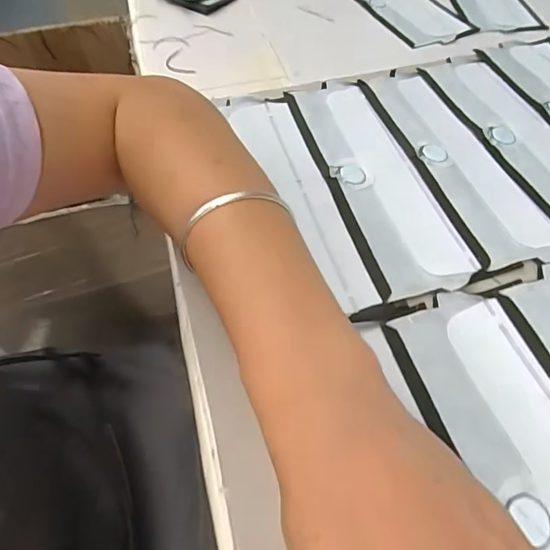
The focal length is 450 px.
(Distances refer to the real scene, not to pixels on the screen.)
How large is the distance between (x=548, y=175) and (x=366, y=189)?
0.157 meters

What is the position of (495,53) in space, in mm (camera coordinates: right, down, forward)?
(239, -239, 437)

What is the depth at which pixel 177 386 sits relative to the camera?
1.656ft

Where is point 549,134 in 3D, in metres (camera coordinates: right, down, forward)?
(0.247, -0.126, 0.368)

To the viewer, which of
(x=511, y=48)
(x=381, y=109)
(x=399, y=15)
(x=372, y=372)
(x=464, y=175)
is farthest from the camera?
(x=399, y=15)

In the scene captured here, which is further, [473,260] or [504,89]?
[504,89]

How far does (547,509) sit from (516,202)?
205 millimetres

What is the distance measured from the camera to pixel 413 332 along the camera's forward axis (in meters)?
0.283

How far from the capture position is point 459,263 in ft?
1.010

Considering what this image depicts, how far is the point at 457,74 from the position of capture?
0.418m

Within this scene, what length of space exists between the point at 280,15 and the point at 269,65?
0.109 m

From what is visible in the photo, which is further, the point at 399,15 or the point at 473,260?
the point at 399,15

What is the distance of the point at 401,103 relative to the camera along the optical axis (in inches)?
15.55

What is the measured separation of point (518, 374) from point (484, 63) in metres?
0.328

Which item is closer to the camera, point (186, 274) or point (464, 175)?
point (186, 274)

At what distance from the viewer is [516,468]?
0.790 feet

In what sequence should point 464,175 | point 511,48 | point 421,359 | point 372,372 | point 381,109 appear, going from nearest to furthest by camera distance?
point 372,372 < point 421,359 < point 464,175 < point 381,109 < point 511,48

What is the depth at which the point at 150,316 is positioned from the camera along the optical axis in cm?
61.2

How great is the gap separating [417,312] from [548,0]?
52.3cm

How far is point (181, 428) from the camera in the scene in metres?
0.494

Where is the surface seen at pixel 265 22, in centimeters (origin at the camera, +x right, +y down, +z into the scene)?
(-1.1, -31.8, 53.0)

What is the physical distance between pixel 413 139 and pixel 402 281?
14.4cm

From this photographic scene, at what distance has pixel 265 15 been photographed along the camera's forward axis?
539 mm
